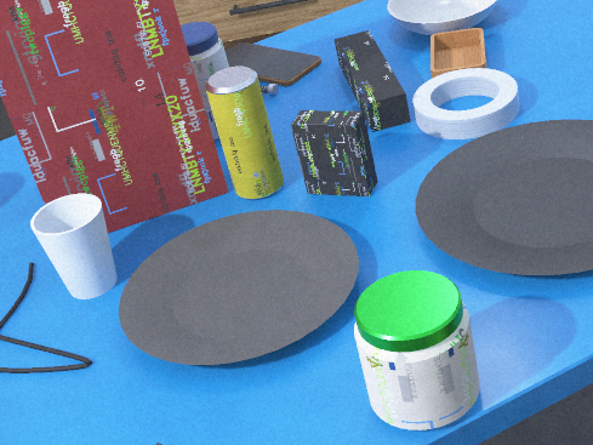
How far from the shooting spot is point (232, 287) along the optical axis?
102.3 centimetres

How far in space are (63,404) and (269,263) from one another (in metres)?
0.230

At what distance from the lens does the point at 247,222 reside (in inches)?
42.88

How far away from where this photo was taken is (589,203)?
1.013 m

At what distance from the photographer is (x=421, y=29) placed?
4.417 feet

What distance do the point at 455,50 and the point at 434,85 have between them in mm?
127

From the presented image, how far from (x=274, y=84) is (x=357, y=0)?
1.032m

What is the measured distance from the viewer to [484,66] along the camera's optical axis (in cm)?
124.1

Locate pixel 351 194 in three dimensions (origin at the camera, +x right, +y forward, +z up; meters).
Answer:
(0.055, 1.114, 0.028)

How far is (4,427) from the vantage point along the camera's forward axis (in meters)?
0.936

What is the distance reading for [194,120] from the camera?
111.8cm

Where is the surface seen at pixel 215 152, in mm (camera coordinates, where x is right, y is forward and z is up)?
(-84, 1142, 73)

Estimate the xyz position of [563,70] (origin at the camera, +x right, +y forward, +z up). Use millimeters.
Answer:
(304, 1238, 173)

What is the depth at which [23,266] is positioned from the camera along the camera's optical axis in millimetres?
1137

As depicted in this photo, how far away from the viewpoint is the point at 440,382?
0.798 metres
